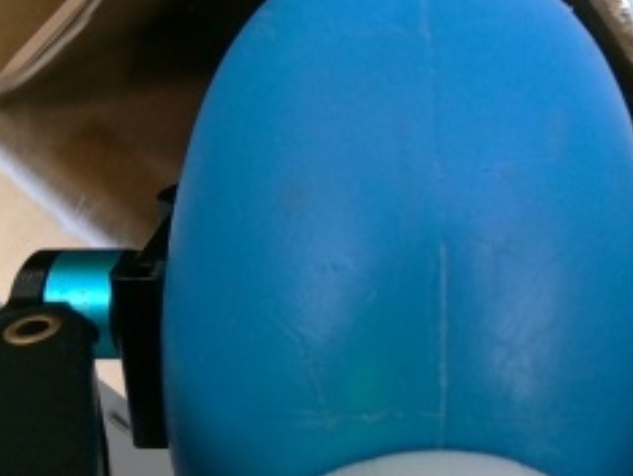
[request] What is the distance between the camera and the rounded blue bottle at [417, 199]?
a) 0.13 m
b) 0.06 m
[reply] b) 0.06 m
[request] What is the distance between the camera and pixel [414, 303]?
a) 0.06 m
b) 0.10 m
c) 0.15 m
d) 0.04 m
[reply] a) 0.06 m
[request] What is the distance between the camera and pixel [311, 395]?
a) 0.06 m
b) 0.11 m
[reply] a) 0.06 m
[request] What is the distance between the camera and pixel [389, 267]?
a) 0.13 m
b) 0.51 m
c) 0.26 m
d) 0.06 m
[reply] d) 0.06 m
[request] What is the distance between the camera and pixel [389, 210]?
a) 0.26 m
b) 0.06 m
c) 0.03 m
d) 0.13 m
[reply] b) 0.06 m
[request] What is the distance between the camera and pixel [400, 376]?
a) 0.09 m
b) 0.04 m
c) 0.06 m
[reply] c) 0.06 m
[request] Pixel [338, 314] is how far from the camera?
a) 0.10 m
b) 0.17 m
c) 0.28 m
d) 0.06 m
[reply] d) 0.06 m
